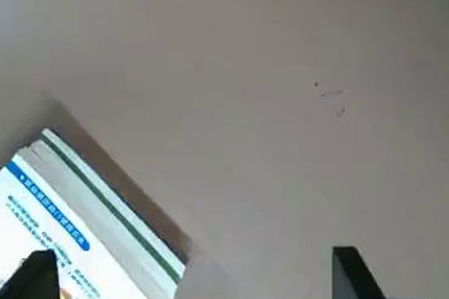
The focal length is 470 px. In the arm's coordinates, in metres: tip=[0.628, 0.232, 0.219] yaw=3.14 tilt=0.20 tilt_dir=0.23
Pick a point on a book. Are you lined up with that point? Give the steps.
Book: pixel (46, 202)
Spot straight below the gripper: (267, 114)
Error right in the picture: about -0.165 m
Error up in the picture: about -0.063 m
Picture right, in the arm's axes = (cos(yaw), sin(yaw)) = (cos(3.14), sin(3.14)) = (-1.000, 0.002)
Picture up, in the arm's axes = (-sin(yaw), cos(yaw)) = (-0.002, -1.000)
Move = error right * picture right + error up * picture up = -0.165 * (-1.000, 0.002) + (-0.063) * (-0.002, -1.000) = (0.165, 0.063) m
Goal = tip + move = (0.628, 0.232) + (0.165, 0.063) = (0.793, 0.295) m
Length of the move = sqrt(0.165^2 + 0.063^2) = 0.177 m
Lined up (within 0.02 m)? 0.177 >= 0.02, so no
